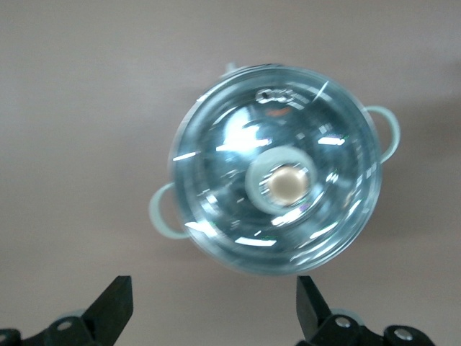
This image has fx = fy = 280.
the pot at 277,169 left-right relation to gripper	right
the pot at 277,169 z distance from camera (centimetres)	26.6
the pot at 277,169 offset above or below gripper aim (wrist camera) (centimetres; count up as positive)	+5.9
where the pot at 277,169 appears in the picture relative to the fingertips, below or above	above
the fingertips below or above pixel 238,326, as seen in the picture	above
